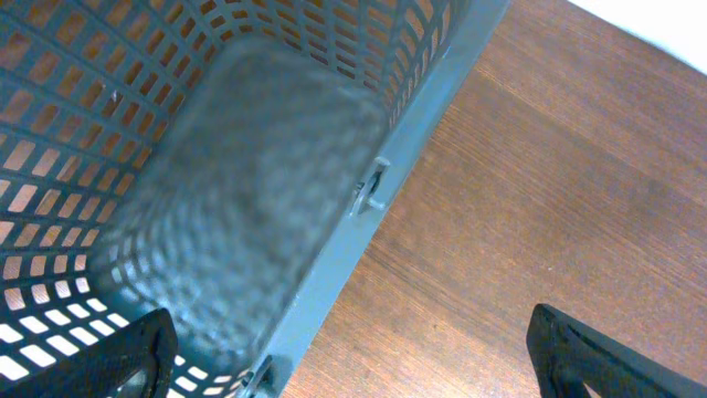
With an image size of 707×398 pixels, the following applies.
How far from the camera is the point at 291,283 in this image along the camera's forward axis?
1.322 ft

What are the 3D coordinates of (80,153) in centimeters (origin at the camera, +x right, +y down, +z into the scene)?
(-25.7, -4.4, 33.1)

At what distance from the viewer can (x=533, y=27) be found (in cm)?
46.3

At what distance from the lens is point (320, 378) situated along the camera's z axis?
16.47 inches

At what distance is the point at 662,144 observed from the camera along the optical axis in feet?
1.428

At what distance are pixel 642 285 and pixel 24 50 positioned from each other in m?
0.635

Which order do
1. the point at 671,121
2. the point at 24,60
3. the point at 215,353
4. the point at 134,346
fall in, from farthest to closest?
the point at 671,121 > the point at 215,353 > the point at 24,60 > the point at 134,346

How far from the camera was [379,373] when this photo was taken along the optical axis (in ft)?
1.367

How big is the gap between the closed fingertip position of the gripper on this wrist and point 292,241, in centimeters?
32.1

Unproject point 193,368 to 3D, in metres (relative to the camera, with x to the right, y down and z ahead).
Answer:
(-0.178, 0.185, 0.391)

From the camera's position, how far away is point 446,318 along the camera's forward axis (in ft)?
1.383

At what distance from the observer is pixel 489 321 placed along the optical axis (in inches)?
16.49

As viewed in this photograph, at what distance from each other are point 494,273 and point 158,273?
0.393 m

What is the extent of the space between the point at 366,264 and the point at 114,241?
0.965ft

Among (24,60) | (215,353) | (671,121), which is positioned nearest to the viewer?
(24,60)

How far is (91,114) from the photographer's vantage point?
32.6 centimetres

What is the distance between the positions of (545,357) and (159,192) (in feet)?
1.423

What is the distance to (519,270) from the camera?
1.393ft

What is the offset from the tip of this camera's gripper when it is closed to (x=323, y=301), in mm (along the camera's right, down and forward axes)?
(-13, 10, 60)

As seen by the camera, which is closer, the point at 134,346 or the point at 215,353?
the point at 134,346

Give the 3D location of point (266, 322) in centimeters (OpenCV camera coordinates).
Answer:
(-9.9, 13.6, 40.0)

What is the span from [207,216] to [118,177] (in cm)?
10.0

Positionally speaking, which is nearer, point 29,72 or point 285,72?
point 29,72

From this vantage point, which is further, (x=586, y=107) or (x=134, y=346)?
(x=586, y=107)

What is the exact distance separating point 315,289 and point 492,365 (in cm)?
34.5

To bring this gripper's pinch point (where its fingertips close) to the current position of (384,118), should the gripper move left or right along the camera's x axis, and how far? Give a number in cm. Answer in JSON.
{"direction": "right", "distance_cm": 3.5}

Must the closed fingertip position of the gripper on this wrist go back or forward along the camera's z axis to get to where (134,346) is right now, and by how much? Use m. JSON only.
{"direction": "back", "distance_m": 0.018}
